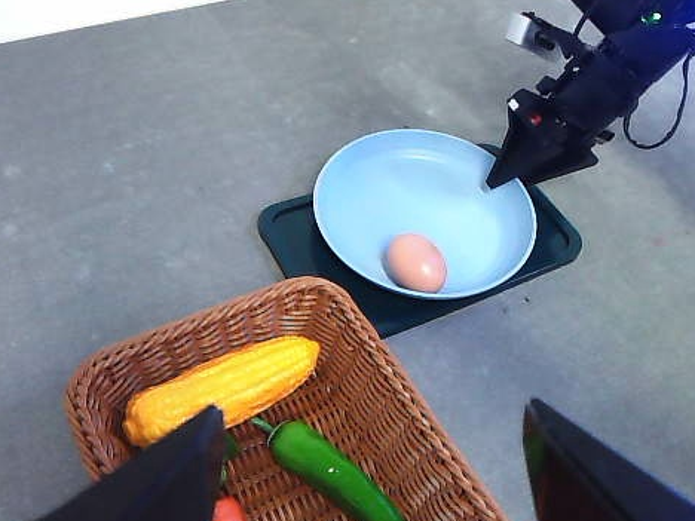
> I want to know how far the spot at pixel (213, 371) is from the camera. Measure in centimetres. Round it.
45
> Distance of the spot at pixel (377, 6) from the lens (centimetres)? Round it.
87
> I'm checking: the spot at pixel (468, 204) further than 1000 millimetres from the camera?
no
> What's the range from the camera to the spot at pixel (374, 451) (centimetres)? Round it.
47
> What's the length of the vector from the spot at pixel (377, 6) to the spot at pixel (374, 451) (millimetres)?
615
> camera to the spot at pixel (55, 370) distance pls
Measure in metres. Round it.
0.51
